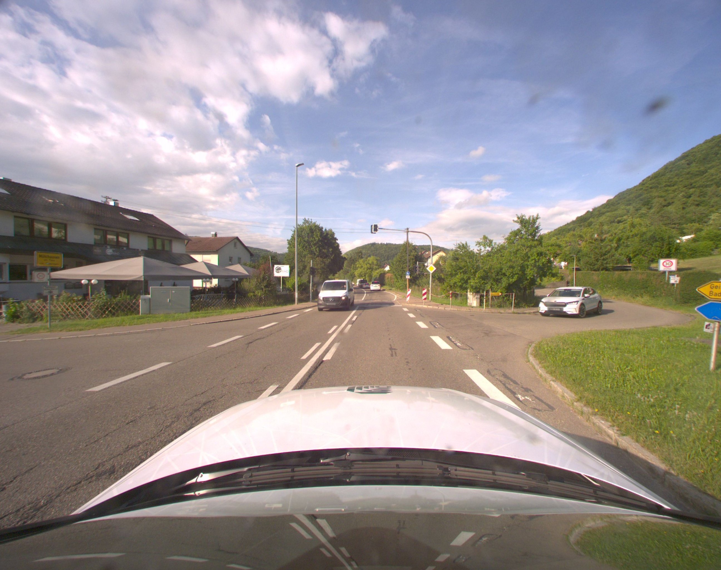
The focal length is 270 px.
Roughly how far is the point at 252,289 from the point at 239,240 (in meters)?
27.2

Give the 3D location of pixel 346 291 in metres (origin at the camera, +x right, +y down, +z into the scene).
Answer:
(-1.18, 0.48, 16.75)

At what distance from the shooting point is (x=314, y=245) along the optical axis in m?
65.7

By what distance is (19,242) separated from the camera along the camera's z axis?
62.4 feet

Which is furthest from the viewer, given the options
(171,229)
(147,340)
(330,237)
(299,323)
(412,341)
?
(330,237)

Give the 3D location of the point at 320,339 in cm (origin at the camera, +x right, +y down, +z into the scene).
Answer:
(-129, 158, 773)

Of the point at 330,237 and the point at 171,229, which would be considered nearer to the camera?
the point at 171,229

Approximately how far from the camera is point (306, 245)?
61.5 m

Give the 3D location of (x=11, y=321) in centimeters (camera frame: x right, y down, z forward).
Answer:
(-1895, 200, 1444)

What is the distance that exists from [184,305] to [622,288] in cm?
3667

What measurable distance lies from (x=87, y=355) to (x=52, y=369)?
1386mm

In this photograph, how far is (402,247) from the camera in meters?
45.8

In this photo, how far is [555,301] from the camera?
46.4 ft

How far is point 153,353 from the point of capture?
6.66 m

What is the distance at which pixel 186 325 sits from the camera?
1184cm

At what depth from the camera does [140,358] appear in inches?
247

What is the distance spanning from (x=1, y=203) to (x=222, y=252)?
78.4 feet

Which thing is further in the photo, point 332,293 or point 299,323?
point 332,293

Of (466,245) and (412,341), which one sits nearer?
(412,341)

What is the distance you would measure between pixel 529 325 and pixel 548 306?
5.33 metres

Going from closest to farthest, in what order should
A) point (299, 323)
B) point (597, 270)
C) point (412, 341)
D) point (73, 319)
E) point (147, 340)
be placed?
point (412, 341) < point (147, 340) < point (299, 323) < point (73, 319) < point (597, 270)

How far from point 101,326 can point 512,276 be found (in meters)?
21.9

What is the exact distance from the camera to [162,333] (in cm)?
1015
